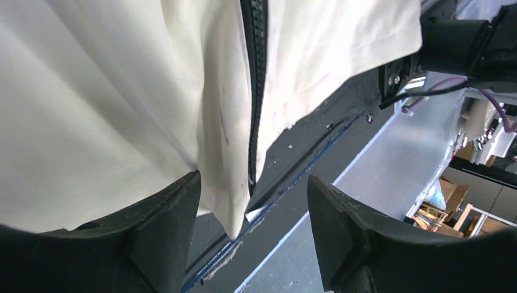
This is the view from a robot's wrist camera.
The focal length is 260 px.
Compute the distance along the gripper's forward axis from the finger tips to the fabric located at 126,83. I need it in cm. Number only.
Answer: 2.7
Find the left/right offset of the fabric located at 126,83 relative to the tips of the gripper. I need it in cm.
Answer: left 6.4
